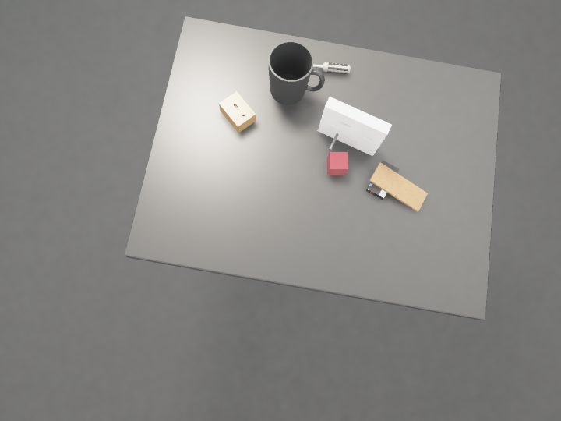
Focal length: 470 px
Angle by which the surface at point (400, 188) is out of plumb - 80°
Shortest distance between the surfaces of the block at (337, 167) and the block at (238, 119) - 16.6 centimeters
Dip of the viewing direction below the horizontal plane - 76°
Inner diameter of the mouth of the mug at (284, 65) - 8.0 centimeters
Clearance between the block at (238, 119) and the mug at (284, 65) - 5.8 centimeters
